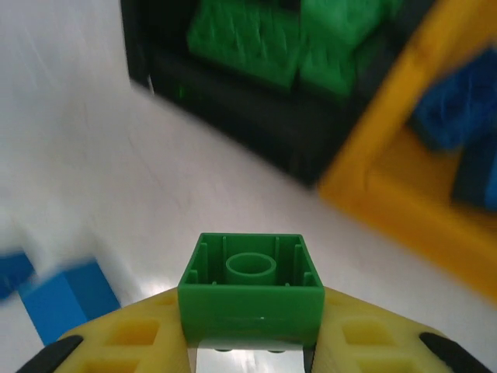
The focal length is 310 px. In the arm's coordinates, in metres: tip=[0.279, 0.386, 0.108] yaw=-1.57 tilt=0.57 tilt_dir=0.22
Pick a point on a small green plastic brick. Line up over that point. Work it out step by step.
Small green plastic brick: at (251, 291)
Where the gripper would land: (249, 302)
Offset right in the image ≈ 0.004 m
Offset up in the image ≈ 0.010 m
Image right, in the arm's axes = (cos(yaw), sin(yaw)) = (cos(-1.57), sin(-1.57)) = (0.001, -1.000)
Image up, in the arm's axes = (-sin(yaw), cos(yaw)) = (1.000, 0.001)
Move = offset right · image right + offset up · image up = 0.004 · (0.001, -1.000) + 0.010 · (1.000, 0.001) = (0.010, -0.004) m
Target = tip + move = (0.279, 0.386) + (0.010, -0.004) = (0.289, 0.382) m
Distance to move = √(0.010² + (-0.004)²) = 0.011 m
Lined up before moving (within 0.02 m)? 0.011 < 0.02, so yes
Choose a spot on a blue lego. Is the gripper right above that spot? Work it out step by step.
Blue lego: at (78, 295)
Where the gripper would land: (249, 302)
Offset right in the image ≈ -0.108 m
Offset up in the image ≈ -0.018 m, ignoring height (the point only appears above the landing spot because of the viewpoint)
Image right, in the arm's axes = (cos(yaw), sin(yaw)) = (cos(-1.57), sin(-1.57)) = (0.001, -1.000)
Image up, in the arm's axes = (-sin(yaw), cos(yaw)) = (1.000, 0.001)
Move = offset right · image right + offset up · image up = -0.108 · (0.001, -1.000) + (-0.018) · (1.000, 0.001) = (-0.018, 0.108) m
Target = tip + move = (0.279, 0.386) + (-0.018, 0.108) = (0.261, 0.494) m
Distance to move = √((-0.018)² + 0.108²) = 0.109 m
Lined up (within 0.02 m)? 0.109 ≥ 0.02, so no
